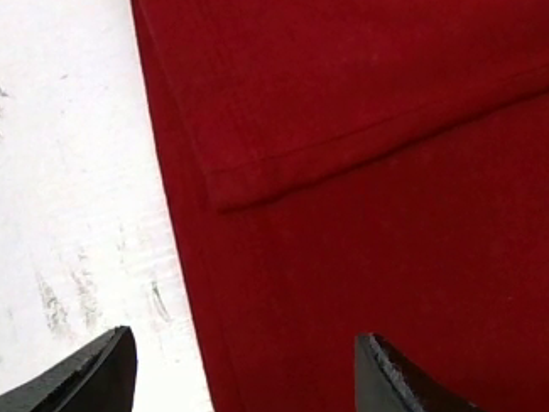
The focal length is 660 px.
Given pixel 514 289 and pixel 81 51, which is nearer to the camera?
pixel 514 289

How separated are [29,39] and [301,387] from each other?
0.175 m

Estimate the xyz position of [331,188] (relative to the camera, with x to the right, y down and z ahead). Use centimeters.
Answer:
(1.9, -0.6, 22.6)

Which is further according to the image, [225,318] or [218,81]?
[218,81]

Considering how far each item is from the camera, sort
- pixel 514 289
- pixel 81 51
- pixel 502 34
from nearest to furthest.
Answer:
pixel 514 289 → pixel 502 34 → pixel 81 51

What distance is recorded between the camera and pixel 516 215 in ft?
0.704

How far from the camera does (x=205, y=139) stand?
234mm

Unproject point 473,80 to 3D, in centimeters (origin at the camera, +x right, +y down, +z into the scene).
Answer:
(6.7, -4.2, 22.7)

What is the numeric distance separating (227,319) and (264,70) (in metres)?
0.089

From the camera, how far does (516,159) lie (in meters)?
0.220

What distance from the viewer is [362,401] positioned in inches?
5.43

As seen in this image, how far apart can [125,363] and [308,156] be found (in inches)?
4.38

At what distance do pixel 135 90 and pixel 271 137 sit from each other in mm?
61

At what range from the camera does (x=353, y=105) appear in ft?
0.756

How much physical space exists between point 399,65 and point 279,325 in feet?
0.322

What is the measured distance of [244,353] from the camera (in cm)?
21.6

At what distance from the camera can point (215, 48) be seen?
0.245 metres

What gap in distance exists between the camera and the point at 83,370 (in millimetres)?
112

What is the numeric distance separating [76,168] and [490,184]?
0.148m

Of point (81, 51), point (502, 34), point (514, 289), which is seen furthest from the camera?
point (81, 51)

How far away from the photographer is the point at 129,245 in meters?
0.237

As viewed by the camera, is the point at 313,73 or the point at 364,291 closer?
the point at 364,291

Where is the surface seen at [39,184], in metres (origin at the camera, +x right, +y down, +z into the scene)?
(-0.088, -0.008, 0.249)
